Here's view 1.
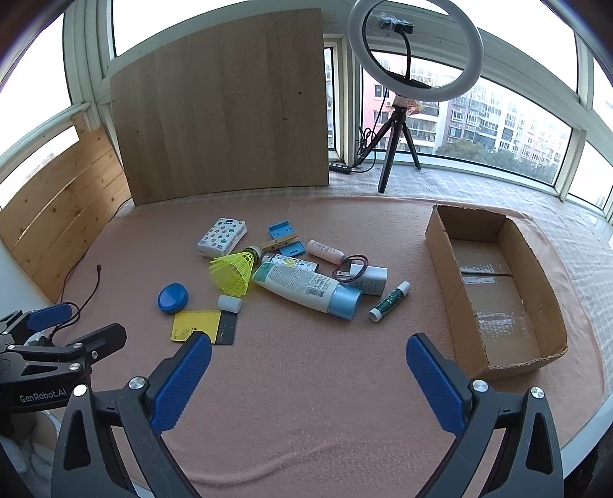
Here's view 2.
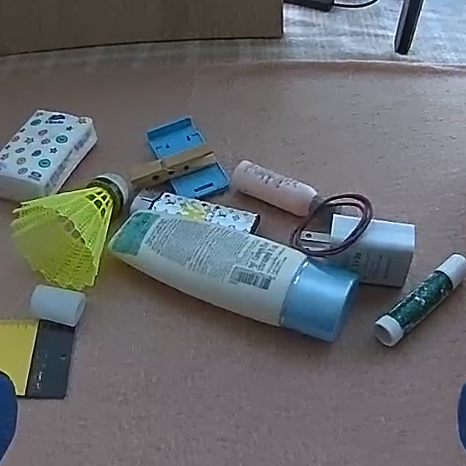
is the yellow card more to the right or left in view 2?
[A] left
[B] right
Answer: A
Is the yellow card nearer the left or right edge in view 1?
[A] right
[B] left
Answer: B
